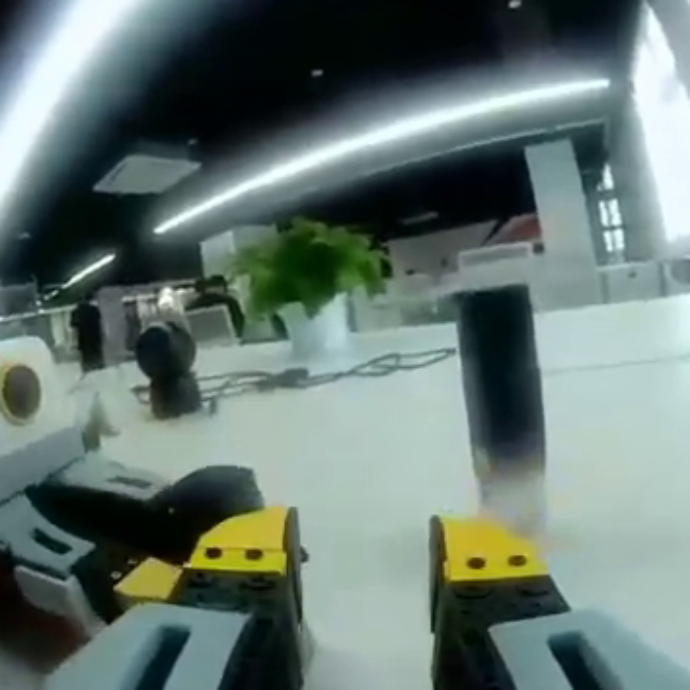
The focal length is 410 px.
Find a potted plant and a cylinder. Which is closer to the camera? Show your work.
Potted plant: at (299, 273), depth ≈ 84.7 cm
Cylinder: at (503, 392), depth ≈ 17.3 cm
Depths: 17.3 < 84.7
Closer: cylinder
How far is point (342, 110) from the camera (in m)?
3.28
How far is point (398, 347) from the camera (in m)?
0.82
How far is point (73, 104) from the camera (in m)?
2.03
